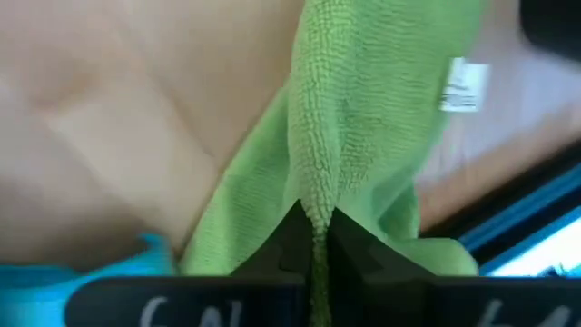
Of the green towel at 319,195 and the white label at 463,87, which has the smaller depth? the green towel
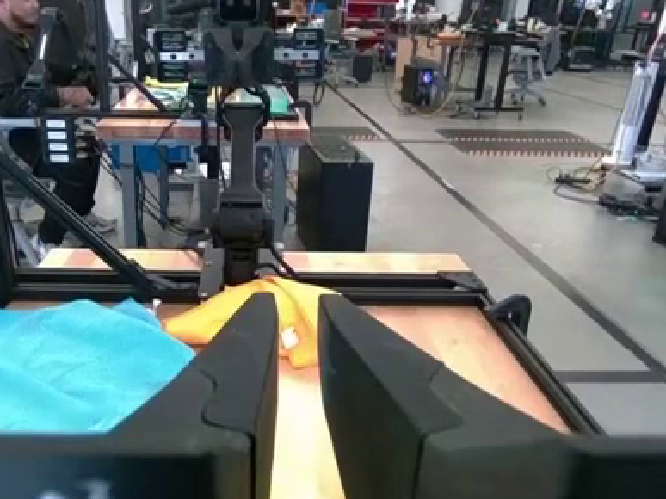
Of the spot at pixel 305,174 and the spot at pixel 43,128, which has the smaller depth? the spot at pixel 43,128
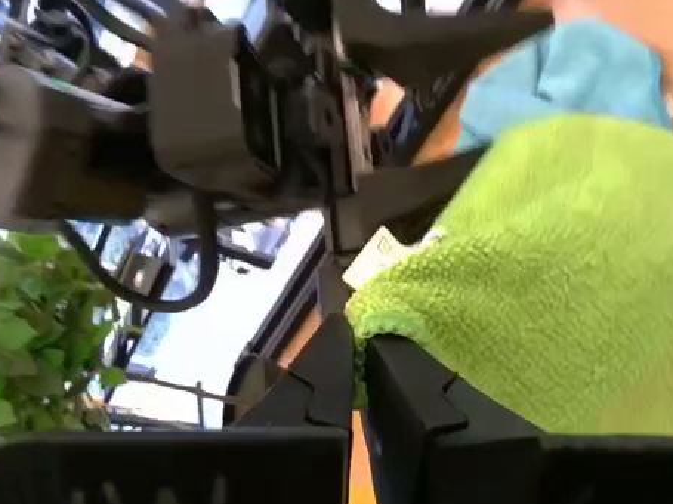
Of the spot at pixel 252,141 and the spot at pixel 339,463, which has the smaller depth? the spot at pixel 339,463
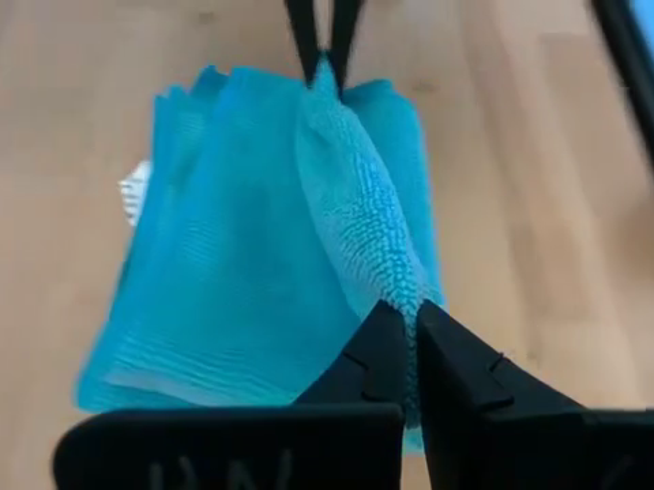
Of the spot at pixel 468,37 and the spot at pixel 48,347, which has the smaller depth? the spot at pixel 48,347
